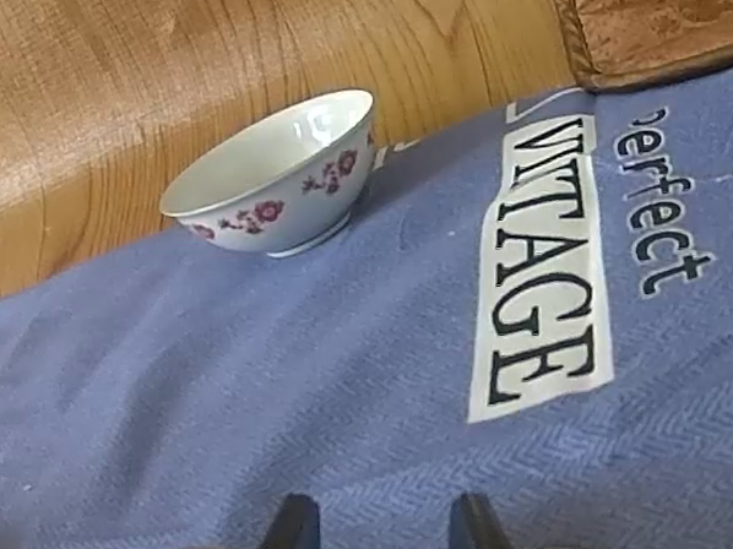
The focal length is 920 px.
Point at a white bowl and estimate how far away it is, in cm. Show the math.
Position in the image: (282, 185)
Edges: (188, 228), (372, 144)
Size in pixels = √((372 - 188)² + (228 - 144)²) = 202 px
Actual size ≈ 7.3 cm
Distance from the camera = focal length · actual size / size in pixels = 920 · 7.3 / 202 = 33.2 cm
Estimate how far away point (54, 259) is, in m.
0.483
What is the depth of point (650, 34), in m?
0.356
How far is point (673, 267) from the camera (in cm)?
21.6
